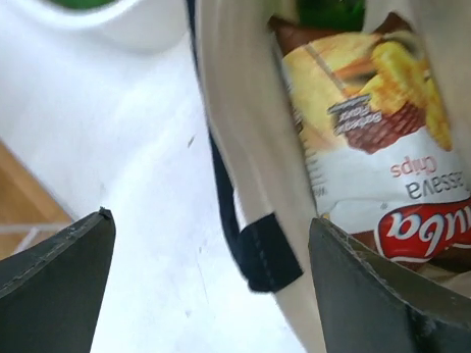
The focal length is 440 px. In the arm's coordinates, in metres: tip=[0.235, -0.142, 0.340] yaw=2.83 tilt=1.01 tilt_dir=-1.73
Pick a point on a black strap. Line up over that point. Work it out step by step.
Black strap: pixel (257, 251)
Spot straight below the gripper: (258, 224)
Error right in the picture ≈ 0.000 m
Error up in the picture ≈ -0.015 m
Picture right, in the arm's axes = (cos(yaw), sin(yaw)) = (cos(2.83), sin(2.83)) = (-0.952, 0.307)
Picture up, in the arm's axes = (-sin(yaw), cos(yaw)) = (-0.307, -0.952)
Move = error right · picture right + error up · picture up = 0.000 · (-0.952, 0.307) + (-0.015) · (-0.307, -0.952) = (0.005, 0.014) m
Goal = tip + move = (0.235, -0.142) + (0.005, 0.014) = (0.240, -0.128) m
Distance to move = √(0.005² + 0.014²) = 0.015 m
Lined up before moving (within 0.02 m)? 0.015 < 0.02, so yes
